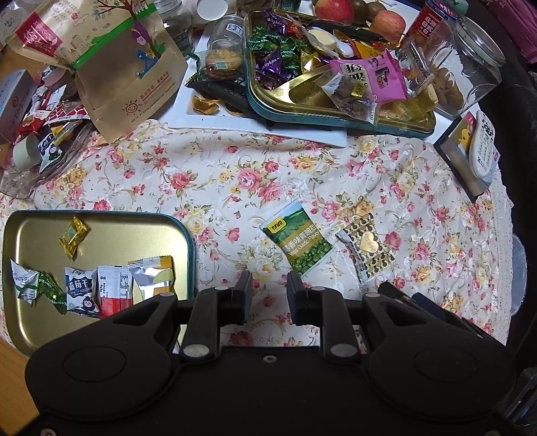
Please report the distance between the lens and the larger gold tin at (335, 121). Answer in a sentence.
The depth of the larger gold tin at (335, 121) is 11.0 inches.
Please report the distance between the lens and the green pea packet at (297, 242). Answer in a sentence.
The depth of the green pea packet at (297, 242) is 10.7 inches.
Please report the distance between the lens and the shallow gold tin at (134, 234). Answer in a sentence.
The depth of the shallow gold tin at (134, 234) is 10.3 inches.
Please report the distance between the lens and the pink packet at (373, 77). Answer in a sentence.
The depth of the pink packet at (373, 77) is 10.4 inches.
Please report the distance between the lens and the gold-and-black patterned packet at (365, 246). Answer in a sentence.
The depth of the gold-and-black patterned packet at (365, 246) is 10.8 inches.
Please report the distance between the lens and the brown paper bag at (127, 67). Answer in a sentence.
The depth of the brown paper bag at (127, 67) is 8.8 inches.
